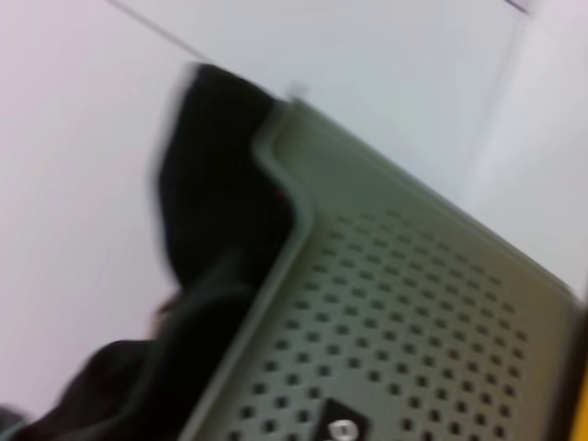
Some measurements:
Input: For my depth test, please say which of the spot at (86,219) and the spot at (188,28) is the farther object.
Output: spot at (188,28)
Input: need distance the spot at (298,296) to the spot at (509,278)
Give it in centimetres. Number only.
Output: 11.8
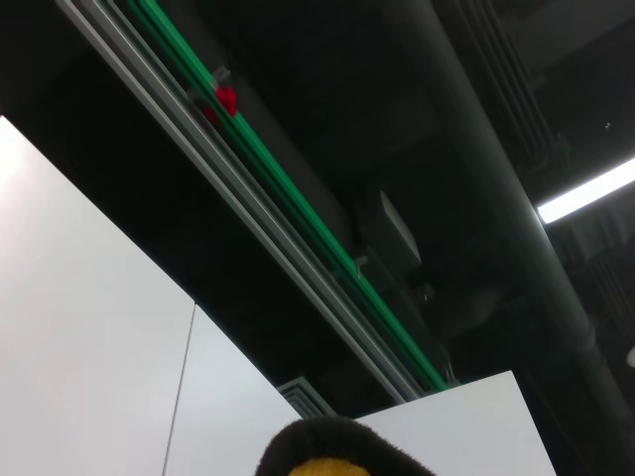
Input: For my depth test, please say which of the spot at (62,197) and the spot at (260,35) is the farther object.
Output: spot at (260,35)
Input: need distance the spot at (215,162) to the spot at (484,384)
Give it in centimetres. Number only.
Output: 137.5
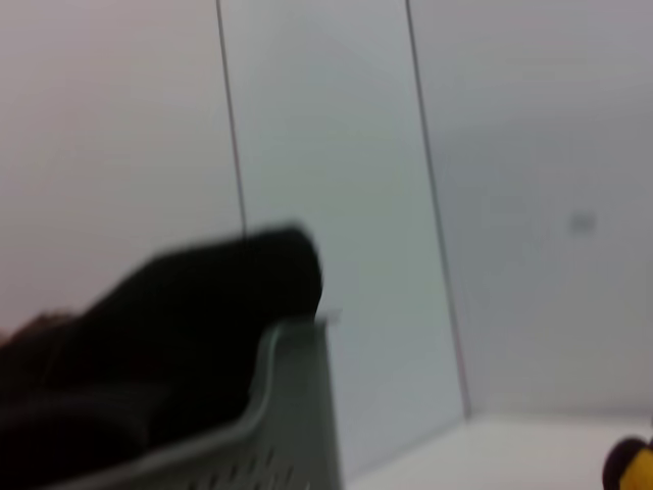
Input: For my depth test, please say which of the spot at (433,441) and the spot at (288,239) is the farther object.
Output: spot at (433,441)
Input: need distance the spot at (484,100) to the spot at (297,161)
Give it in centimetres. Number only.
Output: 30.9
